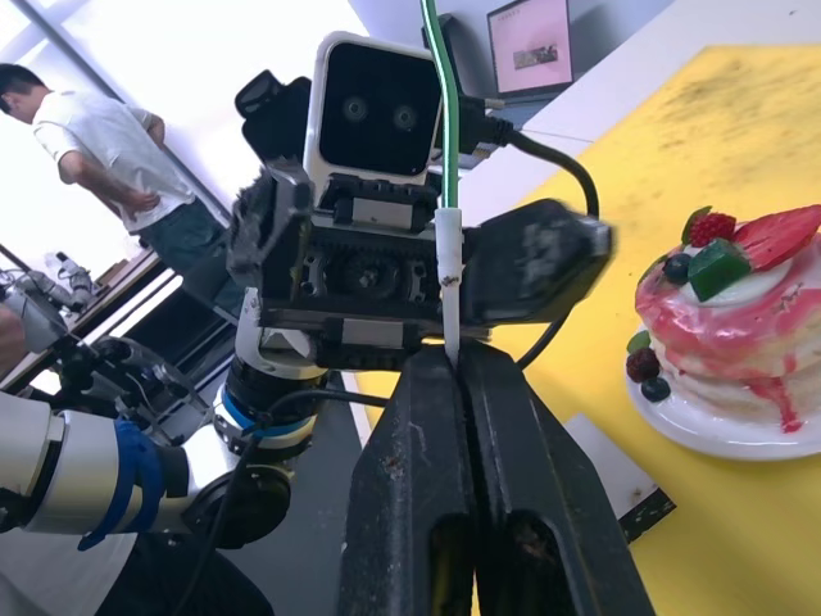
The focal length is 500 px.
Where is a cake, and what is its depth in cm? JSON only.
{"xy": [727, 307], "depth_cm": 21.2}
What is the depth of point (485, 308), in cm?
11.4
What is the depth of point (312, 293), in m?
0.15
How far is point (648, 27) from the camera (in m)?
0.72
